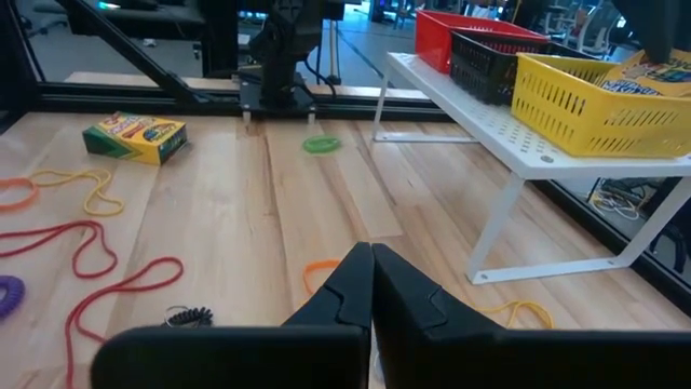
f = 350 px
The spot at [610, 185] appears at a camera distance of 243.9 cm.
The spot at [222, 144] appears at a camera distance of 50.2 cm.
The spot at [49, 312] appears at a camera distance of 26.0 cm.
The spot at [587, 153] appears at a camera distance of 28.2 cm.
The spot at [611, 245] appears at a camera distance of 42.1 cm.
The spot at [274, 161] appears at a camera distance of 48.2 cm.
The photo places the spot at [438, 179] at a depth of 50.6 cm.
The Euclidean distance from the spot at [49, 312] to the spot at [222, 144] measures 29.5 cm.
